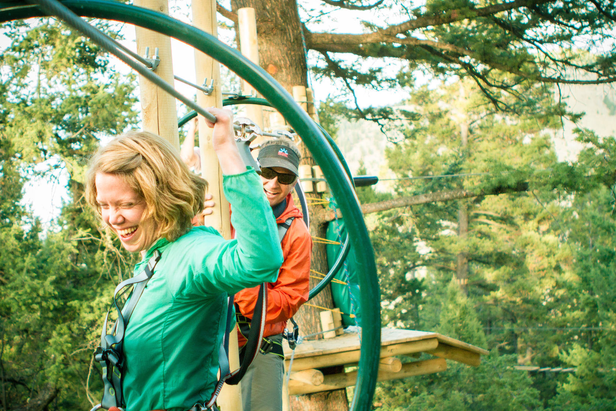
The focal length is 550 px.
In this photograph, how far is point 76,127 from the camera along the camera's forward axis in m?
9.60

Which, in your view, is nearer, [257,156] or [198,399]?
[198,399]

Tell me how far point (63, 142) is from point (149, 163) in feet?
30.1

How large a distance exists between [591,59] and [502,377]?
400 inches

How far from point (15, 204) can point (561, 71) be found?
28.9 feet

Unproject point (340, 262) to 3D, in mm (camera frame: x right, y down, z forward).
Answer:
(168, 293, 2868)

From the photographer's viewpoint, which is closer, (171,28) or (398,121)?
(171,28)

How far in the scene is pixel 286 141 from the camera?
2.12m

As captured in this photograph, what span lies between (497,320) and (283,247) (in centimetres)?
1845

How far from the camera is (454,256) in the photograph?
1801 centimetres

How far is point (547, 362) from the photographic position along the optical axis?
18.5 meters

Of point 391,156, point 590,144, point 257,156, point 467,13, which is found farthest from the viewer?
point 391,156

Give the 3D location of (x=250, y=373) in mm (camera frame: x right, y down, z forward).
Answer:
(-218, 643, 2122)

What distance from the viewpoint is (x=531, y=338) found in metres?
18.3

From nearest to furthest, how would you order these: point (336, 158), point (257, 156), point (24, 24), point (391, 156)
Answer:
1. point (336, 158)
2. point (257, 156)
3. point (24, 24)
4. point (391, 156)

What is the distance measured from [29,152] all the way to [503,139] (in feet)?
45.9

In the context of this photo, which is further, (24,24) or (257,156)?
(24,24)

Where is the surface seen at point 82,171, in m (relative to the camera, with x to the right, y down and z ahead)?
(-3.36, -0.50, 8.37)

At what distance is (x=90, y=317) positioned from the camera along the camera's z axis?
28.5 ft

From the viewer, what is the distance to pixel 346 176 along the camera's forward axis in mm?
1059

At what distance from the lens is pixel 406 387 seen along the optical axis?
15.2 meters

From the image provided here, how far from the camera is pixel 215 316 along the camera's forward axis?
113cm

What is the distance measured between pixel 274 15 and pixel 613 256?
49.1ft
